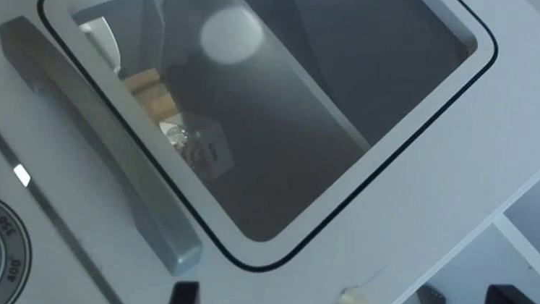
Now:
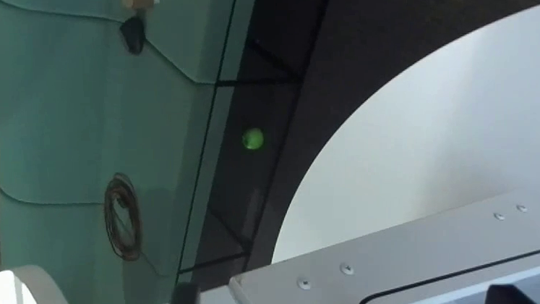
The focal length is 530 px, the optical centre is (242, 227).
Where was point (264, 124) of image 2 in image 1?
out of view
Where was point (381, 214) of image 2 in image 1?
out of view
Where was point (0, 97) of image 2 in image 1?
out of view
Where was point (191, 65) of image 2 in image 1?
out of view
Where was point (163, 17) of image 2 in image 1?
out of view
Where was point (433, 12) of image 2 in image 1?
out of view
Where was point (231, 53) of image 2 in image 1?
out of view
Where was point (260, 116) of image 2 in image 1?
out of view
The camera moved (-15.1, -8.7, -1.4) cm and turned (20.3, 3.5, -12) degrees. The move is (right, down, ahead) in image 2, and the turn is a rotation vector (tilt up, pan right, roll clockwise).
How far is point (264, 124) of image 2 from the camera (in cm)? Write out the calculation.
In image 1: out of view, so can't triangulate
Depth by eye ~ 188.8 cm
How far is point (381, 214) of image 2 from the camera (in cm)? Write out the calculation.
In image 1: out of view, so can't triangulate
Depth by eye ~ 63.5 cm
